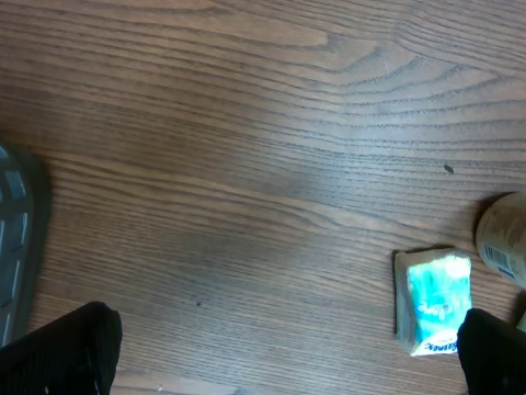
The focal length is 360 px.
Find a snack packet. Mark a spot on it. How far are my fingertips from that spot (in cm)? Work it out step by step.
Where the fingertips would meet: at (283, 324), depth: about 9.5 cm
Snack packet: at (433, 272), depth: about 25.1 cm
Ahead = object depth - fingertip depth = 25.1 - 9.5 = 15.6 cm
Right of the fingertips: about 10.4 cm
Down from the fingertips: about 1.8 cm
Straight-line distance = sqrt(ahead^2 + right^2 + down^2) = sqrt(15.6^2 + 10.4^2 + 1.8^2) = 18.8 cm
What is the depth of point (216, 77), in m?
0.255
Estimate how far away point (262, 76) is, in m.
0.256
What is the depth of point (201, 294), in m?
0.278
